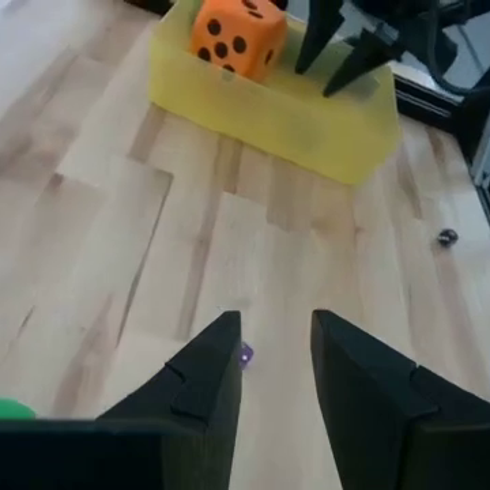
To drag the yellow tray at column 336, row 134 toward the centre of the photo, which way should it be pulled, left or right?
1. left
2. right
1. left

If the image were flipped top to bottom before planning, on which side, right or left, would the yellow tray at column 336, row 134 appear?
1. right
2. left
1. right

